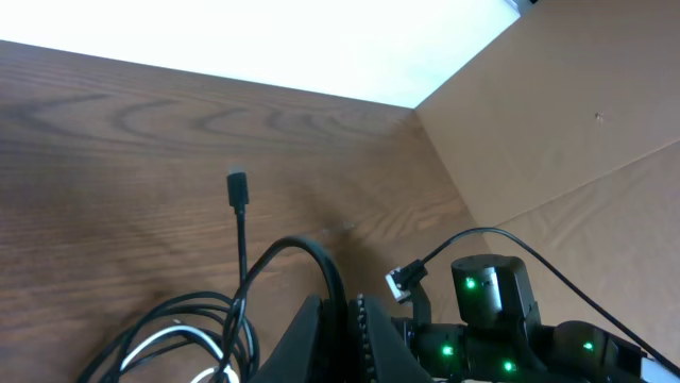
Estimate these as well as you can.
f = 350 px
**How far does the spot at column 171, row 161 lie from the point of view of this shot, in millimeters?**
456 mm from the camera.

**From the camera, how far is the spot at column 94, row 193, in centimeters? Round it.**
Its depth is about 38 cm.

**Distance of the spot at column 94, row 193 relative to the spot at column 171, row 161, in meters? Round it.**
My estimate is 0.10 m.

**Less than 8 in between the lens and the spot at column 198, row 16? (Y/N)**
N

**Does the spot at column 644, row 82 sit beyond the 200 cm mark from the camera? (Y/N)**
N

